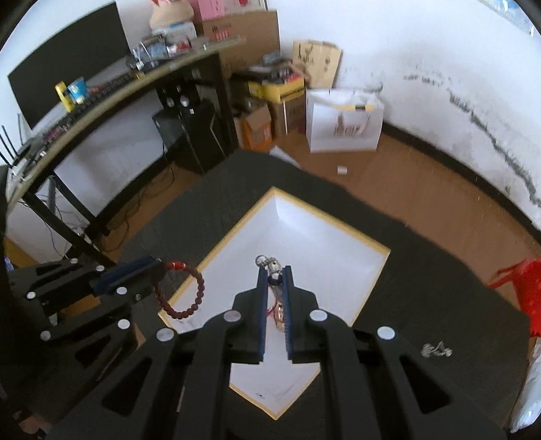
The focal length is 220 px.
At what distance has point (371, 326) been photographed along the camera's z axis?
346mm

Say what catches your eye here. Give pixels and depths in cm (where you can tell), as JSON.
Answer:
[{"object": "red stool", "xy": [535, 301]}, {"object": "box", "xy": [348, 266], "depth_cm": 41.3}, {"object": "black desk", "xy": [97, 106]}, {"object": "silver pendant", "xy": [269, 263], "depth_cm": 12.2}, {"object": "small silver chain", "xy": [436, 350]}]

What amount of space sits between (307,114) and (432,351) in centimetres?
129.4

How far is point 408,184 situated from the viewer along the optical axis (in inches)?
42.87

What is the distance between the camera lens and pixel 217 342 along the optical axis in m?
0.06

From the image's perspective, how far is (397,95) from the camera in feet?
3.53

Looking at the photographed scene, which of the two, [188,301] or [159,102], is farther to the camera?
[159,102]

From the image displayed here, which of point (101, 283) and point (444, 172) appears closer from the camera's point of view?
point (101, 283)

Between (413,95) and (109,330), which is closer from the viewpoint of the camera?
(109,330)

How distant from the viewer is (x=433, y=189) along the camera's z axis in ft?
3.44

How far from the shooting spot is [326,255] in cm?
43.4

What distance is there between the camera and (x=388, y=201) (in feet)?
3.41

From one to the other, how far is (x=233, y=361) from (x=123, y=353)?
7.4cm

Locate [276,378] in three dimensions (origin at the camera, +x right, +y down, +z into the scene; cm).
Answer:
(0.9, 28.5, 31.4)

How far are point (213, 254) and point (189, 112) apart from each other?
892 mm

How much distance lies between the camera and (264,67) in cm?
107.6

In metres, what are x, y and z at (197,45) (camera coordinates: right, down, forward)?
(-0.318, -0.744, 0.660)

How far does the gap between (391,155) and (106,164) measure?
1810 millimetres
